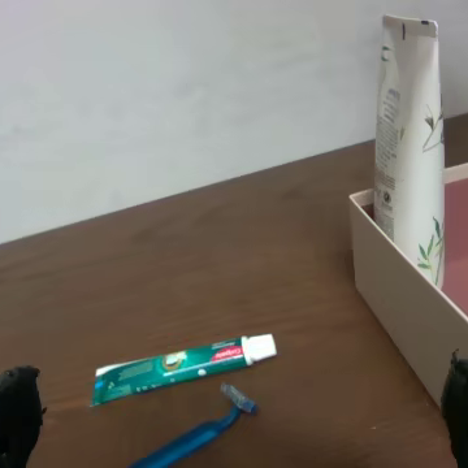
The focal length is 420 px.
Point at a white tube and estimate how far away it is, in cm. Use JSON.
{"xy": [410, 112], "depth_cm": 23.5}
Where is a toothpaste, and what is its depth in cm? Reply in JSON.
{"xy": [133, 377], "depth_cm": 32.1}
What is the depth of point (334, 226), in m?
0.461
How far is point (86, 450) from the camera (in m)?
0.286
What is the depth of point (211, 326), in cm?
36.5
